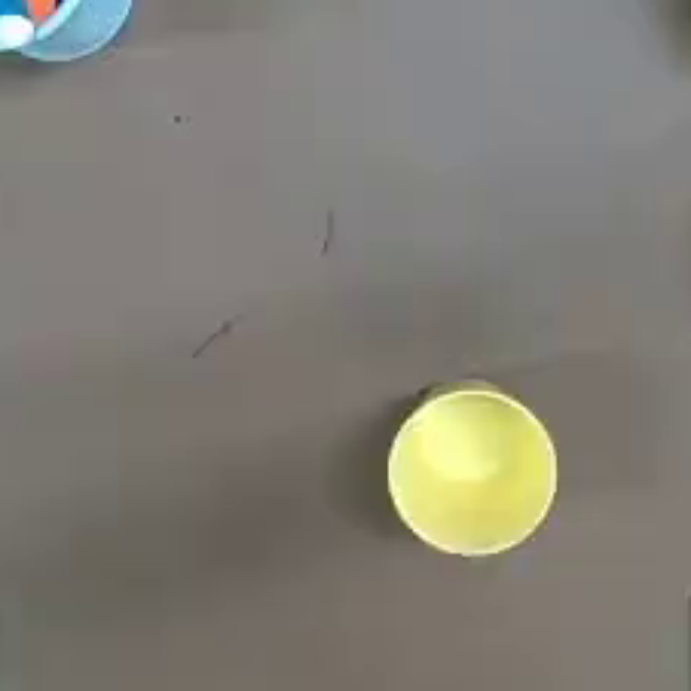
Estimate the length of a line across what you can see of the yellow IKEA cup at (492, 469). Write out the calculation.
True size ≈ 7.6 cm
Endpoints: (389, 469), (554, 469)
Apparent size = 554 − 389 = 165 px
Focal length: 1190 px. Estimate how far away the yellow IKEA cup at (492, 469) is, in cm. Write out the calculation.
Depth = focal length × true size ÷ apparent size = 1190 × 7.6 ÷ 165 = 54.8 cm
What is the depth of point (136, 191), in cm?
61.6
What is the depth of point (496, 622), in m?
0.621
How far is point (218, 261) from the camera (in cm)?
61.7
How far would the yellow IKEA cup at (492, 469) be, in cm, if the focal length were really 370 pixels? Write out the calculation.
Depth = focal length × true size ÷ apparent size = 370 × 7.6 ÷ 165 = 17.0 cm
